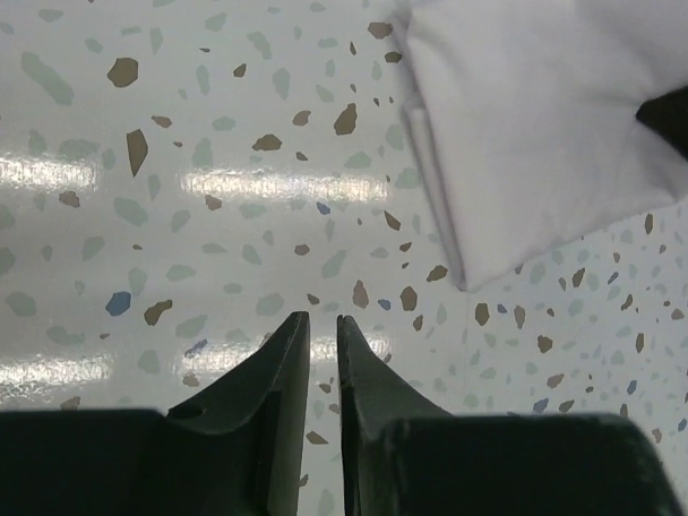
[request] The cloth located at (536, 66): nearer than 58 centimeters to the end effector's fingertips?
[reply] Yes
